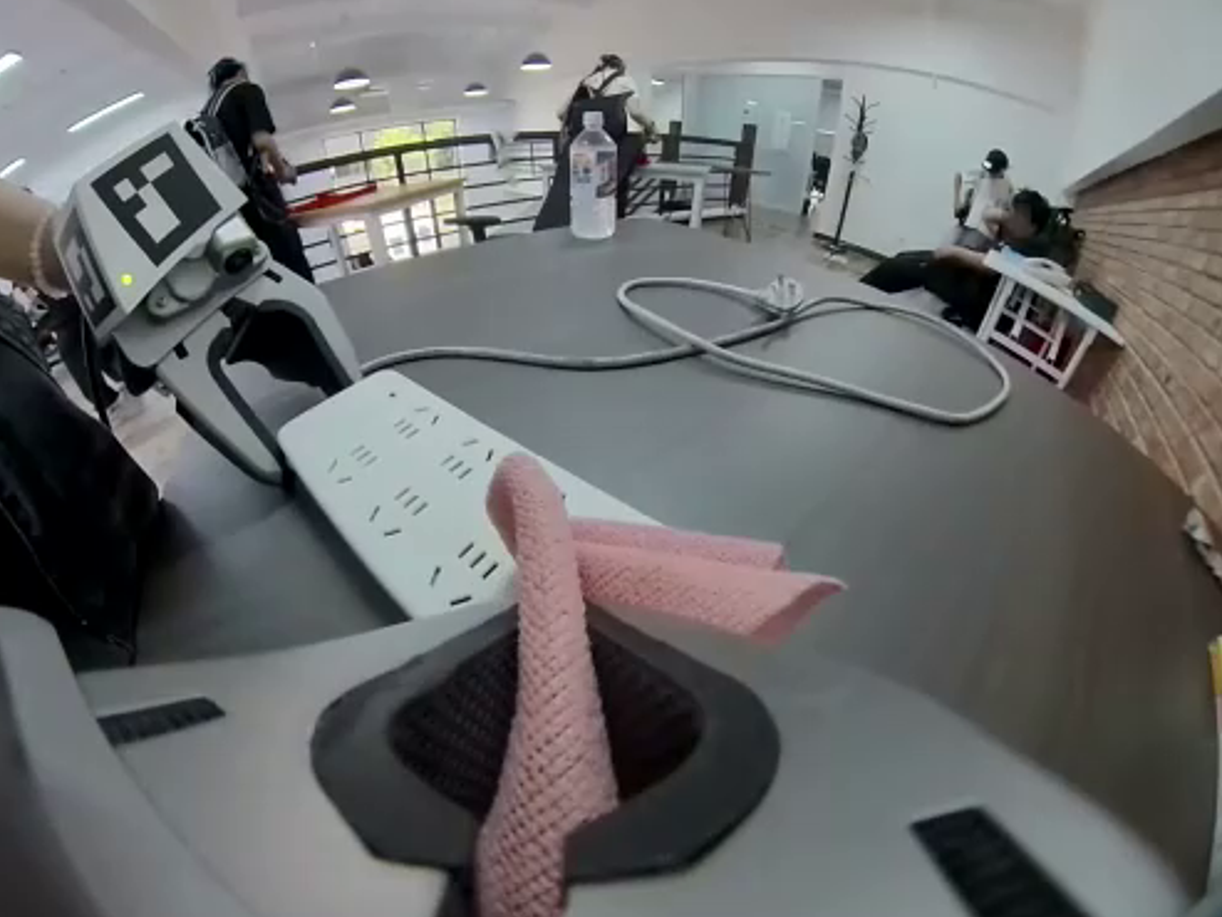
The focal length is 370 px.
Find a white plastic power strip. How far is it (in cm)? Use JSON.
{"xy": [390, 457], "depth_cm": 17.5}
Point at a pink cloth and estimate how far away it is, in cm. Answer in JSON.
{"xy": [715, 581], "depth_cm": 11.1}
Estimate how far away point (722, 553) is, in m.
0.12
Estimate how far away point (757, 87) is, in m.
3.56
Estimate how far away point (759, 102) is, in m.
3.66
